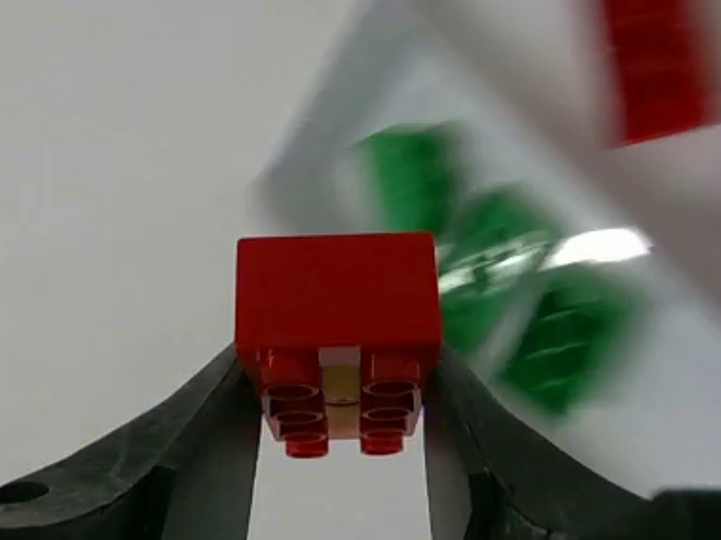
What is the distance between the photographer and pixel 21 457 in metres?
0.555

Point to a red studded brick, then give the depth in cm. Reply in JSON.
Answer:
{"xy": [338, 298], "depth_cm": 12.1}

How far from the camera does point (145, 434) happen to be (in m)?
0.096

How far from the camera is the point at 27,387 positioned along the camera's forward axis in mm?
538

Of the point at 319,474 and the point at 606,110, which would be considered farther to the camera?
the point at 319,474

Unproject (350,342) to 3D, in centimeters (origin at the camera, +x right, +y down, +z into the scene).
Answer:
(-0.2, 1.1, 11.8)

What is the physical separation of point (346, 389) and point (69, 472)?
0.199 ft

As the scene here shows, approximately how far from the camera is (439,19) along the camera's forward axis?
11.70 inches

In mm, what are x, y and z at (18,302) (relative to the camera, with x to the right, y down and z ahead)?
(-244, 23, 532)

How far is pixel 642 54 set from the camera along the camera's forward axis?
0.757ft

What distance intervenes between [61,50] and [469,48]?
0.960 ft

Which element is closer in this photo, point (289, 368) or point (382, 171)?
point (289, 368)

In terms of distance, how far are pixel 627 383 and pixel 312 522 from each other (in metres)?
0.184

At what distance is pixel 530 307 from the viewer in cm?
27.1

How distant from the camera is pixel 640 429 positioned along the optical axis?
269 millimetres

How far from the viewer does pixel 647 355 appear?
26.4 cm

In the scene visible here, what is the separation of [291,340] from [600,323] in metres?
0.168

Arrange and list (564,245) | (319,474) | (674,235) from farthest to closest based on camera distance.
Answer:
(319,474), (564,245), (674,235)
